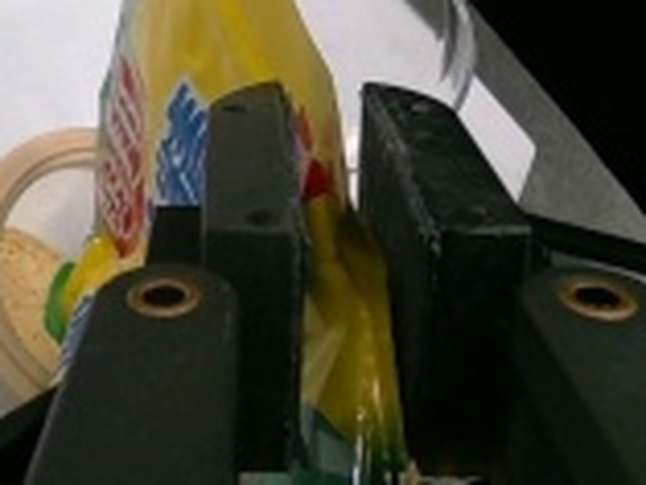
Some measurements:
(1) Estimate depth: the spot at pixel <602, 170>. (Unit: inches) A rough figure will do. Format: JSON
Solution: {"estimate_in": 64}
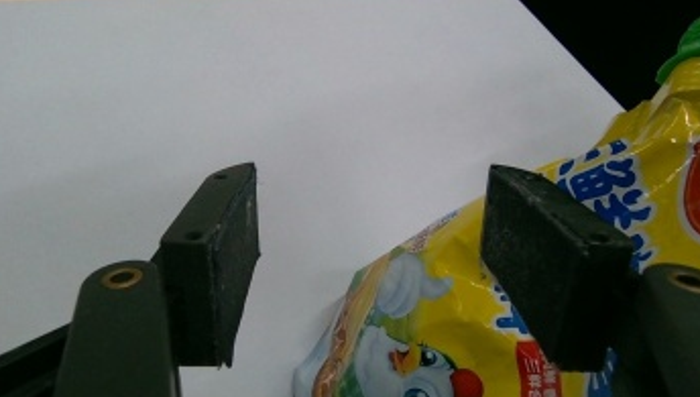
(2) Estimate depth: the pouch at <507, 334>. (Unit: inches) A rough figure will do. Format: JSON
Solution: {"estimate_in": 5}
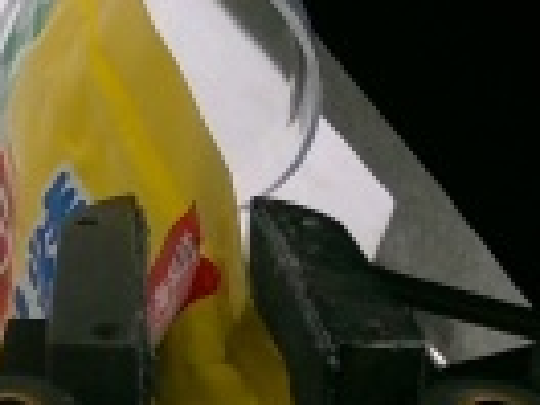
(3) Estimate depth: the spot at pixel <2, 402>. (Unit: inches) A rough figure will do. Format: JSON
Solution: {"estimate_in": 3}
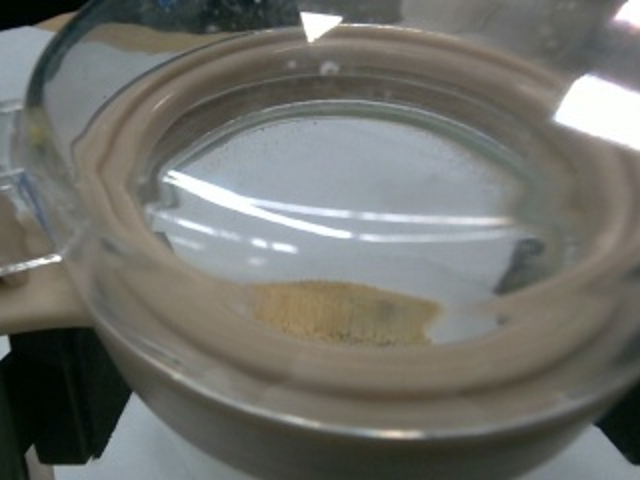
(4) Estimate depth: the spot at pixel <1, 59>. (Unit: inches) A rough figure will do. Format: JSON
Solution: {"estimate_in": 15}
